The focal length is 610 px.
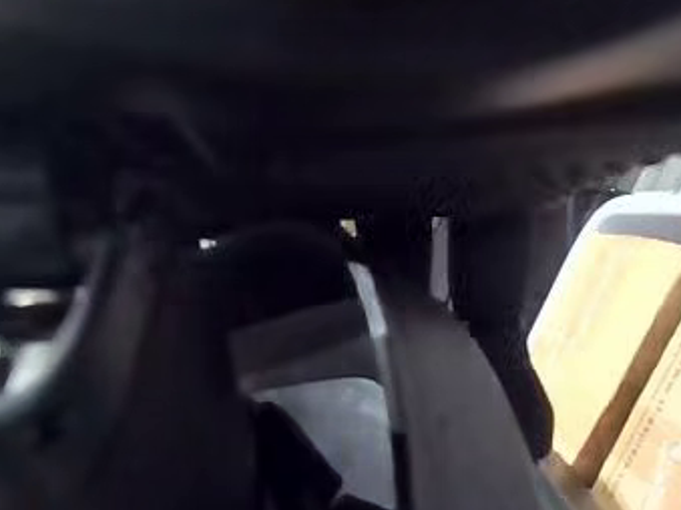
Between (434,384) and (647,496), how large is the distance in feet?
1.127

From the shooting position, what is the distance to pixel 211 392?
0.068 meters

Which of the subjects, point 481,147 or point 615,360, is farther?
point 615,360

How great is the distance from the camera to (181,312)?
65mm

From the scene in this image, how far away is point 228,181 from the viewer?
2.45 inches

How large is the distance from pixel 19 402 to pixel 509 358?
8.2 centimetres

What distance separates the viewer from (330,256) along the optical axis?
0.268 feet

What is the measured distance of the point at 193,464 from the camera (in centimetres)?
6.4

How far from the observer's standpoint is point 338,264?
8.2 centimetres

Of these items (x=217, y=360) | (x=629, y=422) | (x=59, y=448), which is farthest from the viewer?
(x=629, y=422)

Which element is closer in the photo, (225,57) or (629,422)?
(225,57)

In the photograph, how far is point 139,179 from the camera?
0.197 feet

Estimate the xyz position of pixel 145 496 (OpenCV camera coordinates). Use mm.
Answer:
(-20, 24, 57)

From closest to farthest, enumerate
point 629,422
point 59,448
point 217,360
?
point 59,448 < point 217,360 < point 629,422

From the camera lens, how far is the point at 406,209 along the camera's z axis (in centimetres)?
7.1

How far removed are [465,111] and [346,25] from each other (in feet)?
0.044

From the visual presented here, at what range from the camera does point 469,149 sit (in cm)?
6.2

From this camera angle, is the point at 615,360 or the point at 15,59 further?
the point at 615,360

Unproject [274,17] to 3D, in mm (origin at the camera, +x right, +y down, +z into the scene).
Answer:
(-5, -18, 51)

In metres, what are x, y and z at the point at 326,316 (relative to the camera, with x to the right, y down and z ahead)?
(-0.002, 0.008, 0.082)

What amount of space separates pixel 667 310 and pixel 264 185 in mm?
397

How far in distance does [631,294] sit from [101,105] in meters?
0.433
